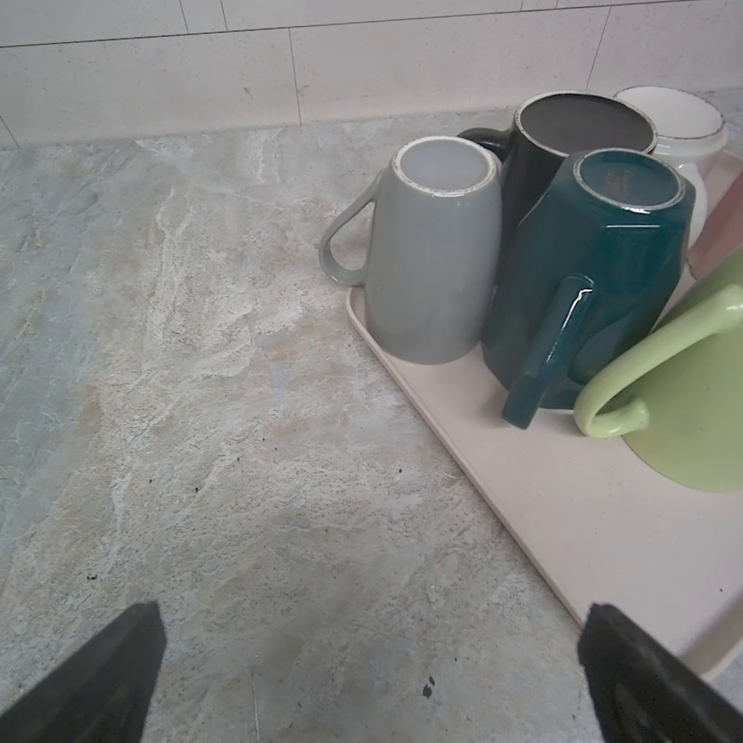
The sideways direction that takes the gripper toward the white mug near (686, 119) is right.
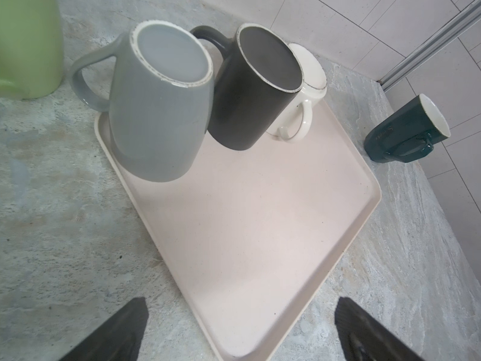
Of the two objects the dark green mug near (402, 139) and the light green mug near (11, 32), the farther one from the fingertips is the dark green mug.
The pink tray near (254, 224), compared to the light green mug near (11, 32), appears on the right side in the image.
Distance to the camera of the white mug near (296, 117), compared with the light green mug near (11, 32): farther.
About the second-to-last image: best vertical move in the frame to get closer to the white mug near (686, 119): up
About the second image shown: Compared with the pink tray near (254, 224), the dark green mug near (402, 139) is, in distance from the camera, farther.
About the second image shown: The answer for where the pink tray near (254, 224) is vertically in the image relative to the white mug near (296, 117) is down.
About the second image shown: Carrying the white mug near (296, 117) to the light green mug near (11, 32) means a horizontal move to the left in the frame.
